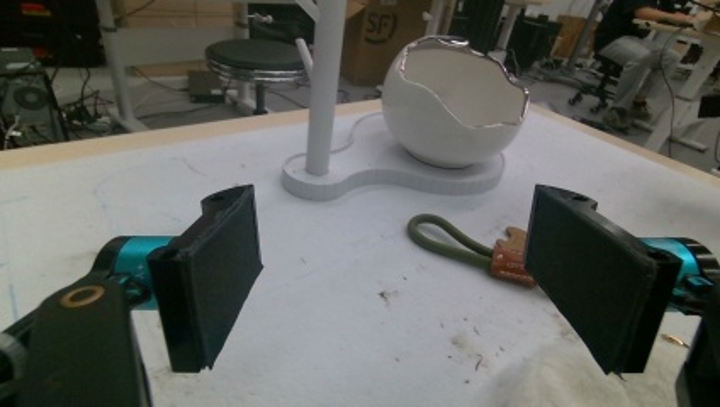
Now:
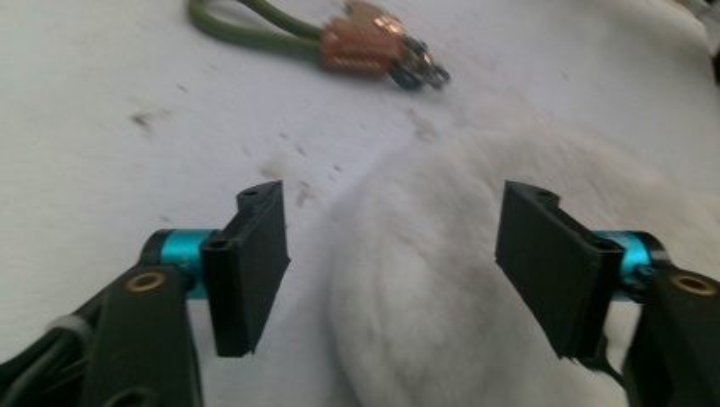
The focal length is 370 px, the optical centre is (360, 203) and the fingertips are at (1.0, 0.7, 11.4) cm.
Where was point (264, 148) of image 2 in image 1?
[453, 325]
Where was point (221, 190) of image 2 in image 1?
[427, 348]
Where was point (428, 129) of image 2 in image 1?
[570, 332]
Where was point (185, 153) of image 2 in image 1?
[407, 320]
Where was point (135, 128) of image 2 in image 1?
[380, 299]
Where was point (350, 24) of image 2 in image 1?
[510, 246]
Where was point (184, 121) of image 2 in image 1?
[406, 299]
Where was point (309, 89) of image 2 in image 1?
[482, 289]
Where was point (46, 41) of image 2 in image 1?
[338, 243]
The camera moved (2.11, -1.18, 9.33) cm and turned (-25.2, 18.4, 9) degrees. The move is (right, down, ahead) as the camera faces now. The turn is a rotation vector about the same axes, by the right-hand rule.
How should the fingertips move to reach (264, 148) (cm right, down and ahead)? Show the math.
In image 1: (453, 325)
Lens distortion: small
Corrected for the turn = (453, 325) rotated by (25.2, -18.4, -9) degrees = (334, 150)
Disparity in x = 334 - 264 = 70 px
Pixels from centre = 334 - 360 = -26 px
Depth = (focal length * move right - pixels from centre * move ahead) / disparity = (370 * 2.11 - (-26) * 9.33) / 70 = (780.7 - (-242.58)) / 70 = 1023.28 / 70 = 14.6 cm
Right of the camera = (x - centre x) * depth / focal length = (264 - 360) * 14.6 / 370 = -3.8 cm
Down from the camera = (y - centre y) * depth / focal length = (148 - 203) * 14.6 / 370 = -2.2 cm
From the fingertips = (right, down, depth) - fingertips = (-3.8, -2.2, 14.6) - (1.0, 0.7, 11.4) = (-4.8, -2.9, 3.2) cm
Between the fingers? no
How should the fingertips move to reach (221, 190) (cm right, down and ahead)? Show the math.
In image 1: (427, 348)
Lens distortion: small
Corrected for the turn = (427, 348) rotated by (25.2, -18.4, -9) degrees = (313, 175)
Disparity in x = 313 - 221 = 92 px
Pixels from centre = 313 - 360 = -47 px
Depth = (focal length * move right - pixels from centre * move ahead) / disparity = (370 * 2.11 - (-47) * 9.33) / 92 = (780.7 - (-438.51)) / 92 = 1219.21 / 92 = 13.3 cm
Right of the camera = (x - centre x) * depth / focal length = (221 - 360) * 13.3 / 370 = -5.0 cm
Down from the camera = (y - centre y) * depth / focal length = (190 - 203) * 13.3 / 370 = -0.5 cm
From the fingertips = (right, down, depth) - fingertips = (-5.0, -0.5, 13.3) - (1.0, 0.7, 11.4) = (-6.0, -1.2, 1.9) cm
Between the fingers? no
